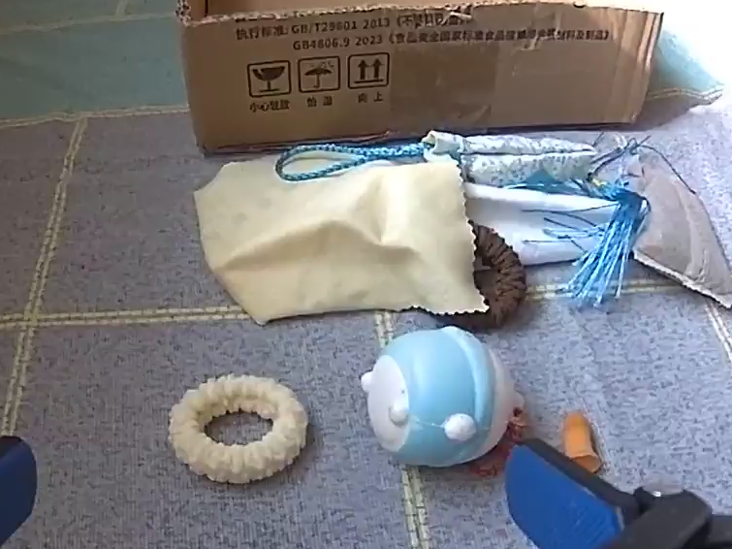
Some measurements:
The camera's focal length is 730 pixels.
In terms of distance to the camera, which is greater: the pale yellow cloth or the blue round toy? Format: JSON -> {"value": "pale yellow cloth"}
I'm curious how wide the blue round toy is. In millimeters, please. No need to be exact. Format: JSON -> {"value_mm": 46}
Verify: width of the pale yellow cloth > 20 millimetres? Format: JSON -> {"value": true}
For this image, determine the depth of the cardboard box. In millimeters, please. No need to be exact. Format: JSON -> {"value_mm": 329}
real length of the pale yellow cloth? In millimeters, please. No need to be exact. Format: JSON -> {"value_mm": 113}
